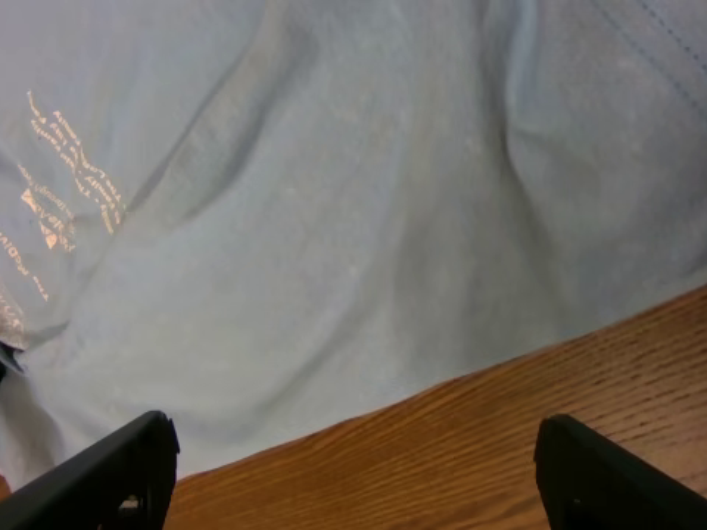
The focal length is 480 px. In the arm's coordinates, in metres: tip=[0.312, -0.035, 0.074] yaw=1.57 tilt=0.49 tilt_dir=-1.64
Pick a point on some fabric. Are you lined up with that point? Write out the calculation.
Fabric: pixel (282, 205)
Spot straight below the gripper: (470, 282)
Error right in the image: about -0.079 m
Error up in the image: about 0.016 m
Image right, in the arm's axes = (cos(yaw), sin(yaw)) = (cos(1.57), sin(1.57)) = (0.001, 1.000)
Image up, in the arm's axes = (-sin(yaw), cos(yaw)) = (-1.000, 0.001)
Move = error right * image right + error up * image up = -0.079 * (0.001, 1.000) + 0.016 * (-1.000, 0.001) = (-0.016, -0.079) m
Target = tip + move = (0.312, -0.035) + (-0.016, -0.079) = (0.296, -0.114) m
Distance to move = sqrt((-0.016)^2 + (-0.079)^2) = 0.081 m
Lined up (within 0.02 m)? 0.081 >= 0.02, so no
